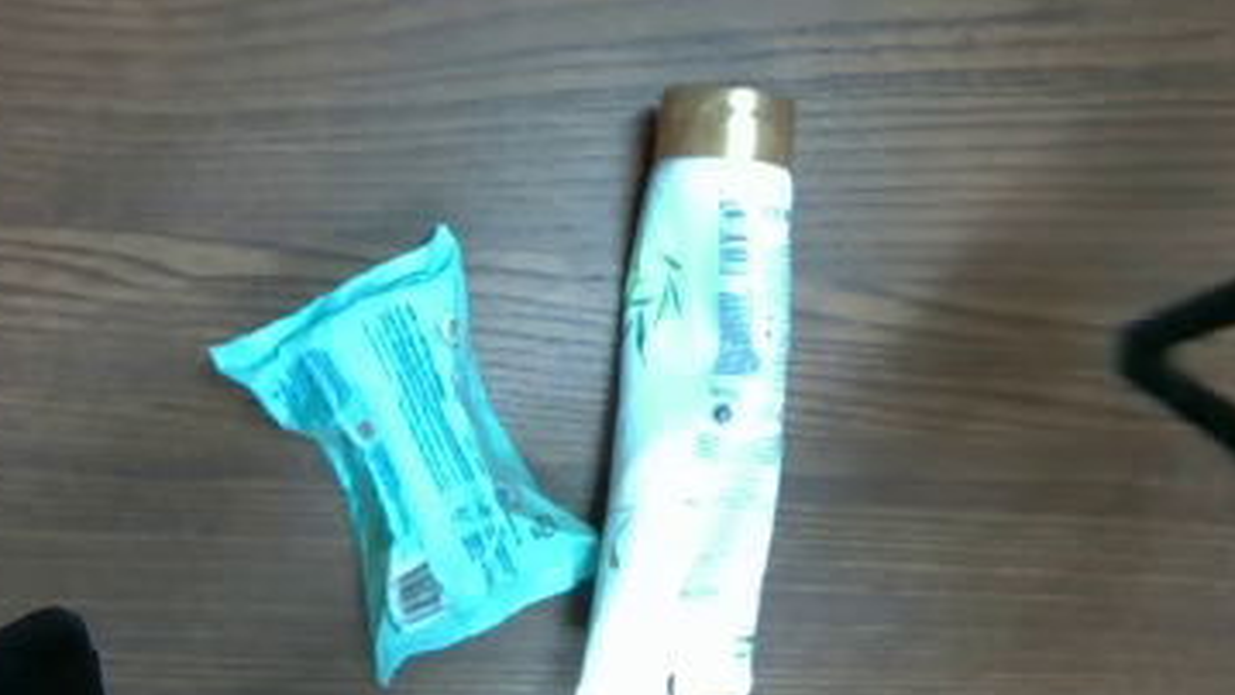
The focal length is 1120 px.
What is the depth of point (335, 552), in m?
0.375
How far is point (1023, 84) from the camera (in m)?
0.448
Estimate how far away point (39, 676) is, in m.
0.086
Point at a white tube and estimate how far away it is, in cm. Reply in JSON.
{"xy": [713, 259], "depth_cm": 36.7}
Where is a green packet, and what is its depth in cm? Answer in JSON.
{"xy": [362, 369], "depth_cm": 35.1}
